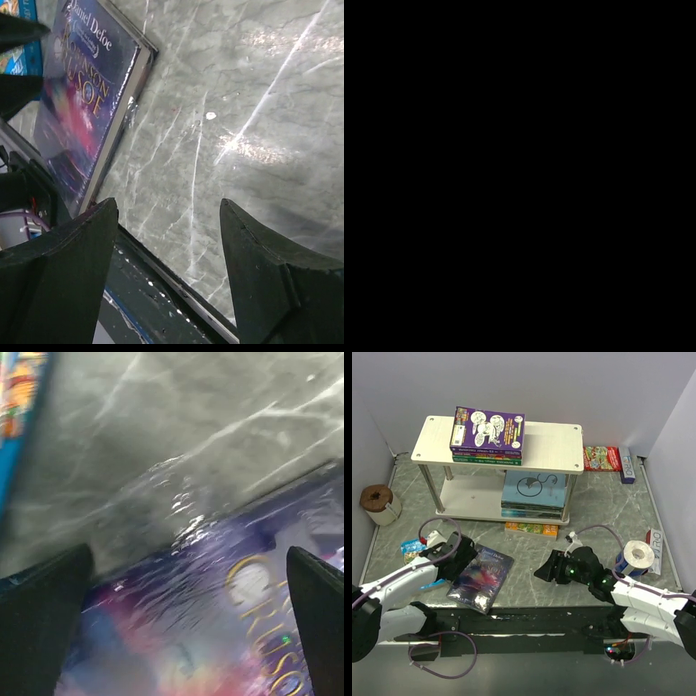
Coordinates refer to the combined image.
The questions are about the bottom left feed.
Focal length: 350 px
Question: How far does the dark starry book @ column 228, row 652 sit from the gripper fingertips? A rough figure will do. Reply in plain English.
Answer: Measured from the fingertips, the dark starry book @ column 228, row 652 is 6 cm away.

